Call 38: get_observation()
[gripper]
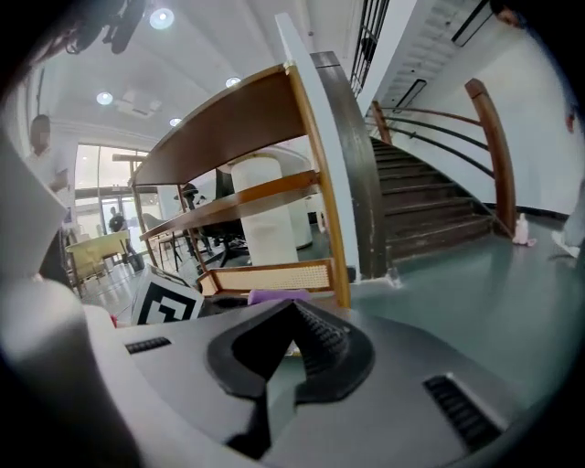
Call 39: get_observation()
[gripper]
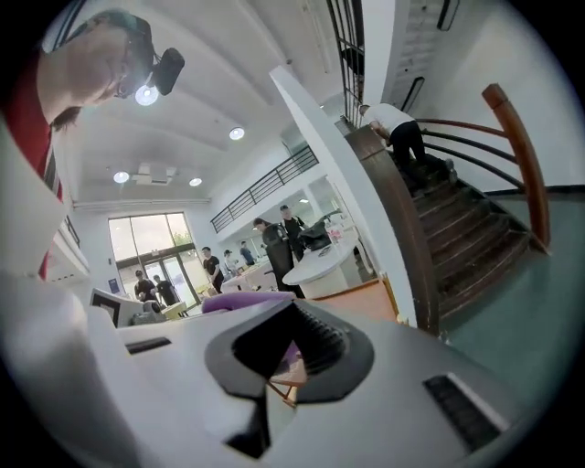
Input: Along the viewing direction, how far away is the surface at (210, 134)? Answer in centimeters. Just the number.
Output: 377.8
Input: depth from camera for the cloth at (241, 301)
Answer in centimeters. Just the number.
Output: 15.2
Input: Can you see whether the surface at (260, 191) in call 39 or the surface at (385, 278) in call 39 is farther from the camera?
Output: surface at (260, 191) in call 39
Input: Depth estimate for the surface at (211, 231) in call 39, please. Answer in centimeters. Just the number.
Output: 594.0
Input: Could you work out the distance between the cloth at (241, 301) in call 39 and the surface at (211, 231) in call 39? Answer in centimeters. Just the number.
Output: 694.1
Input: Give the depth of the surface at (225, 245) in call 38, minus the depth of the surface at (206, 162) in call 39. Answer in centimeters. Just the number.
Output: -358.2
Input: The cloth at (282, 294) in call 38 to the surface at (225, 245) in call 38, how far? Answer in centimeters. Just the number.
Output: 112.7
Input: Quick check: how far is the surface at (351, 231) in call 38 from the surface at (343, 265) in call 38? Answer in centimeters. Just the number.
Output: 39.9
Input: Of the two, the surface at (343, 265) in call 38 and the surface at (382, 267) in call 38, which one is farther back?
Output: surface at (382, 267) in call 38
